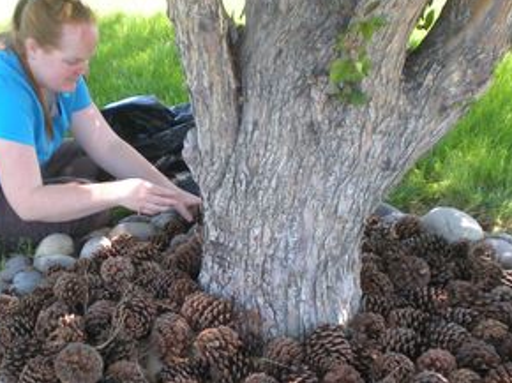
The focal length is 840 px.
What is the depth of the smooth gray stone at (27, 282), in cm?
330.7
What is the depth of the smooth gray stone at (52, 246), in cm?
357.6
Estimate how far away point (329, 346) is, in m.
2.686
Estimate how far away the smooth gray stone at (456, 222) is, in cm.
347.9
